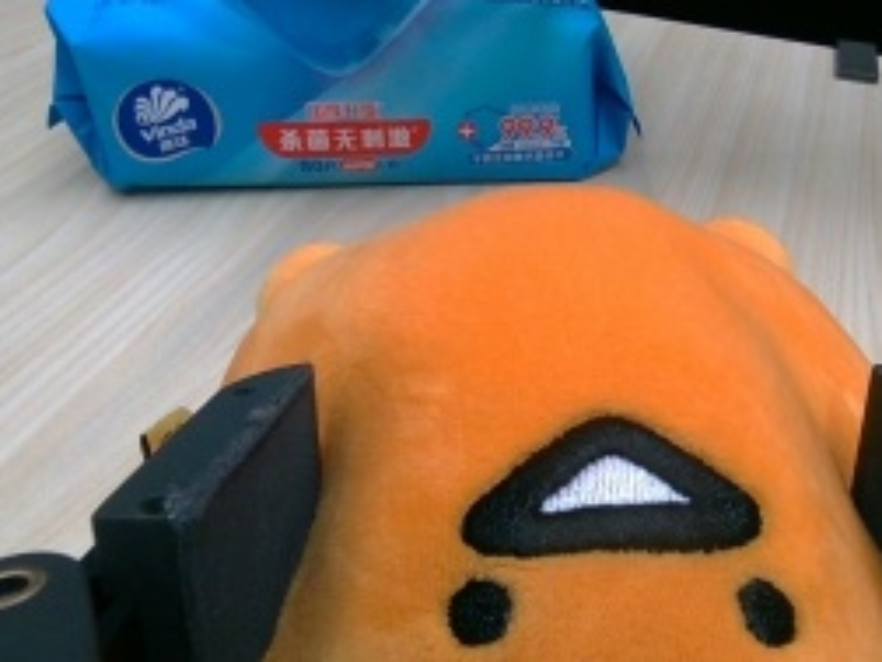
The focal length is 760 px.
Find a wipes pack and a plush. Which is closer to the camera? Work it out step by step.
Wipes pack: pixel (271, 61), depth ≈ 25.7 cm
Plush: pixel (596, 600), depth ≈ 7.4 cm
Comparison: 7.4 < 25.7
Answer: plush
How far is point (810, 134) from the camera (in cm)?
34.0
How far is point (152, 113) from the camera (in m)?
0.26
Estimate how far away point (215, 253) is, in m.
0.27
